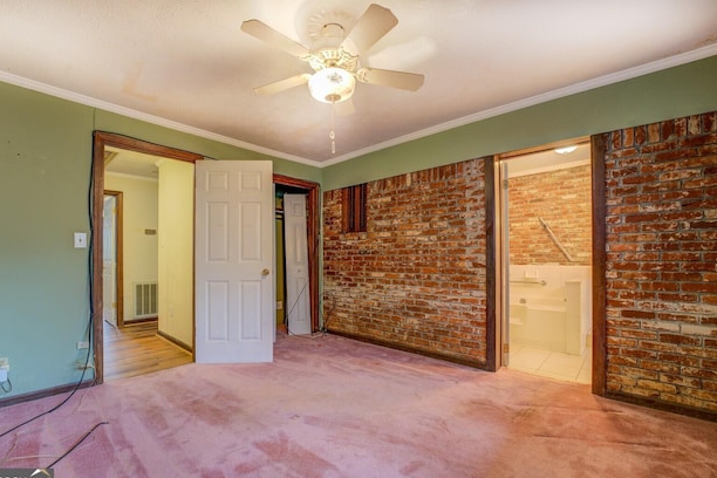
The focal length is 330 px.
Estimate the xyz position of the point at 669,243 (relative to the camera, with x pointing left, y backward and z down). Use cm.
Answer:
(-210, -227, 3)

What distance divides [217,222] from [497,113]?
2.93m

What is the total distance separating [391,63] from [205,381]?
294 cm

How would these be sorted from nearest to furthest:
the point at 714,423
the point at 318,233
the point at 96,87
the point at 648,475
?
the point at 648,475
the point at 714,423
the point at 96,87
the point at 318,233

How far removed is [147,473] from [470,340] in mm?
2666

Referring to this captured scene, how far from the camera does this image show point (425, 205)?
3559 millimetres

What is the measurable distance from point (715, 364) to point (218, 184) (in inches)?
164

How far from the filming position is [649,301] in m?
2.33

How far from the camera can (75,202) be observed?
268 cm

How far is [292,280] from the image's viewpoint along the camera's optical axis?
4760mm

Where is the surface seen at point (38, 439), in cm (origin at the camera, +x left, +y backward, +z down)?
(189, -190, 118)

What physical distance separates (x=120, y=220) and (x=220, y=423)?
4.44m

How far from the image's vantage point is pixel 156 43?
2044 mm

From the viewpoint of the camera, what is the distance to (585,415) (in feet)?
7.34

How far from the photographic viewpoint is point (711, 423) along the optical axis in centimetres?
210

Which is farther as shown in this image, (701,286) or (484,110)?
(484,110)

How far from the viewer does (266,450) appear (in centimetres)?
181

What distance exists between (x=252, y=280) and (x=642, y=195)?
3.37 m

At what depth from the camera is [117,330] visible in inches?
187

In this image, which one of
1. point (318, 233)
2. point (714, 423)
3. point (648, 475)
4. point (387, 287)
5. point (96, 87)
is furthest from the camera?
point (318, 233)

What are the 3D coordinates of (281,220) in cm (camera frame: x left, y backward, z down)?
(116, -497, -27)

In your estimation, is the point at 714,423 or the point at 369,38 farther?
the point at 714,423

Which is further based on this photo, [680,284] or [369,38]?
[680,284]
